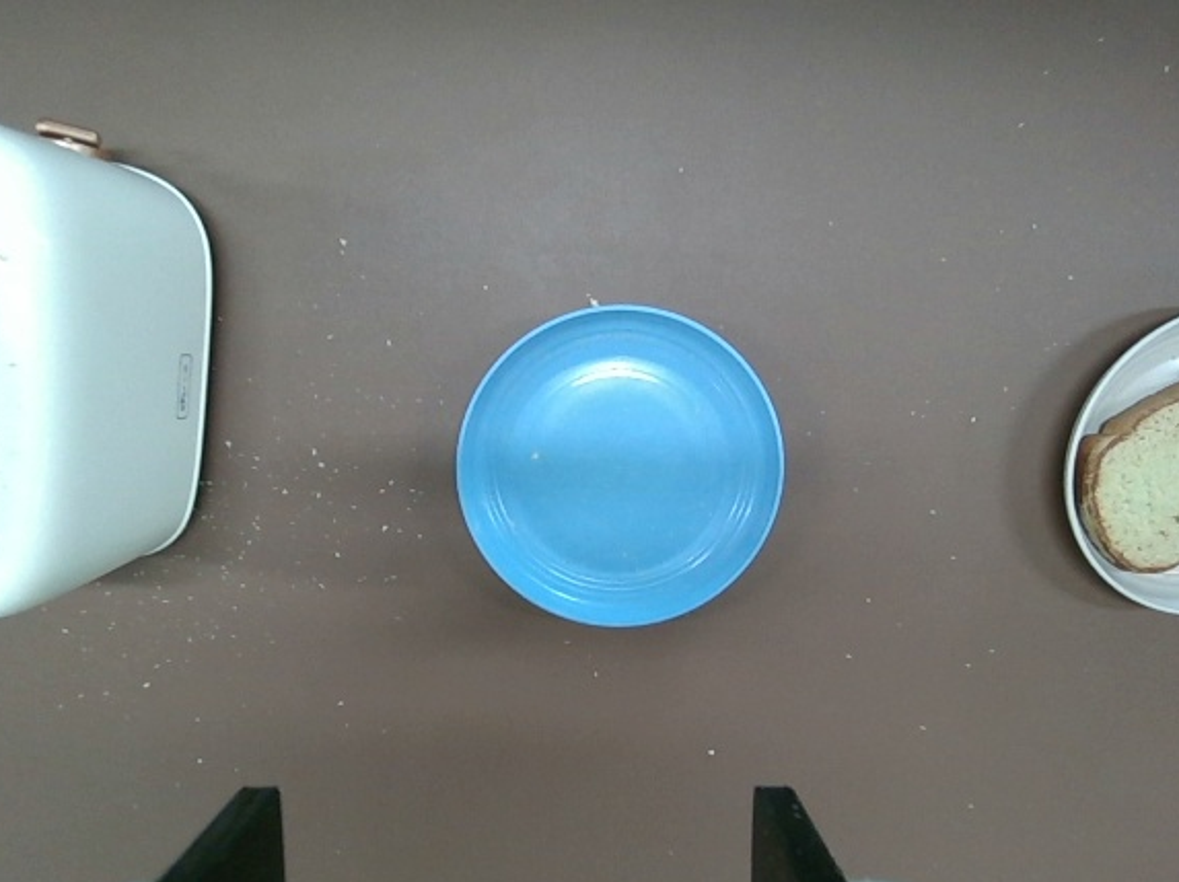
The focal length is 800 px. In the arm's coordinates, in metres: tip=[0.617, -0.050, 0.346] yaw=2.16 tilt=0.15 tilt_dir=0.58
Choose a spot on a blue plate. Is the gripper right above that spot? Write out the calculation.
Blue plate: at (620, 443)
Going straight down, the gripper lands at: (554, 473)
Offset right in the image ≈ 0.042 m
Offset up in the image ≈ 0.018 m
Image right, in the arm's axes = (cos(yaw), sin(yaw)) = (cos(2.16), sin(2.16)) = (-0.556, 0.831)
Image up, in the arm's axes = (-sin(yaw), cos(yaw)) = (-0.831, -0.556)
Move = offset right × image right + offset up × image up = 0.042 × (-0.556, 0.831) + 0.018 × (-0.831, -0.556) = (-0.038, 0.025) m
New position = tip + move = (0.617, -0.050) + (-0.038, 0.025) = (0.579, -0.025) m
Distance to move = √((-0.038)² + 0.025²) = 0.045 m
Lined up (within 0.02 m)? 0.045 ≥ 0.02, so no
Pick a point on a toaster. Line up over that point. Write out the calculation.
Toaster: at (58, 266)
Going straight down, the gripper lands at: (554, 473)
Offset right in the image ≈ -0.202 m
Offset up in the image ≈ 0.123 m
Image right, in the arm's axes = (cos(yaw), sin(yaw)) = (cos(2.16), sin(2.16)) = (-0.556, 0.831)
Image up, in the arm's axes = (-sin(yaw), cos(yaw)) = (-0.831, -0.556)
Move = offset right × image right + offset up × image up = -0.202 × (-0.556, 0.831) + 0.123 × (-0.831, -0.556) = (0.010, -0.236) m
New position = tip + move = (0.617, -0.050) + (0.010, -0.236) = (0.627, -0.286) m
Distance to move = √(0.010² + (-0.236)²) = 0.236 m
Lined up before the move (within 0.02 m)? 0.236 ≥ 0.02, so no
